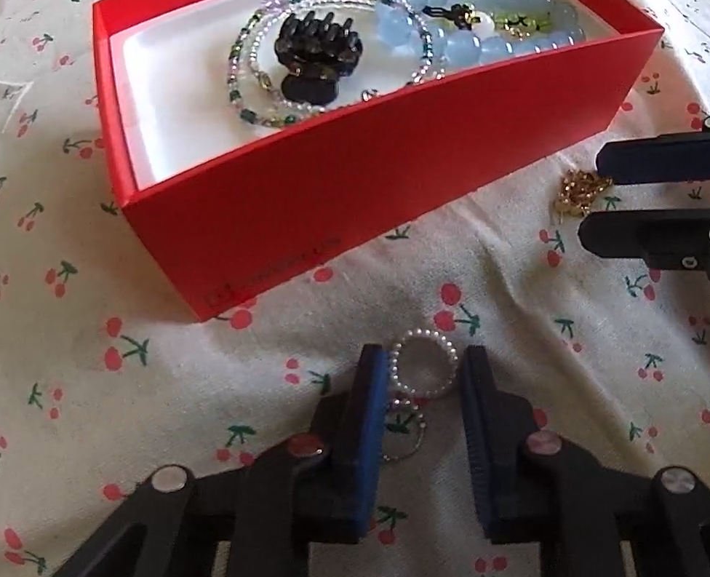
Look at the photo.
(1) Which lies at a shorter distance from the camera: the spot at (102, 383) or the spot at (246, 570)?
Solution: The spot at (246, 570)
(2) For the spot at (175, 437) and the spot at (49, 136), whose distance to the camera is larger?
Solution: The spot at (49, 136)
(3) Tell which is farther away: the spot at (328, 1) or the spot at (361, 464).
Solution: The spot at (328, 1)
(4) the depth at the spot at (604, 255)?
Solution: Roughly 5.1 inches
